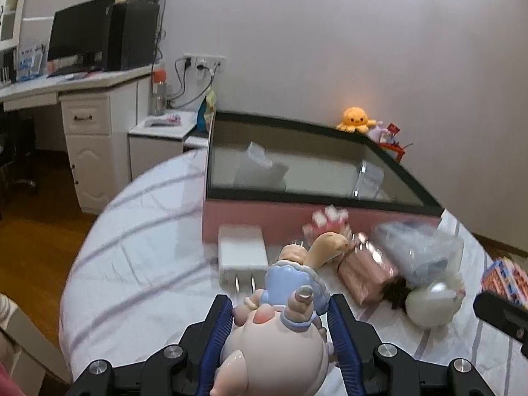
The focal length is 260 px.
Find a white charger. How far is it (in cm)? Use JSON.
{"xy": [241, 252], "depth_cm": 21.0}
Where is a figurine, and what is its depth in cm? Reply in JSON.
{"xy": [277, 352], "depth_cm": 8.7}
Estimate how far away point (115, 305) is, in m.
0.160
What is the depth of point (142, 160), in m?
1.156
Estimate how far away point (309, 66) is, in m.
1.197
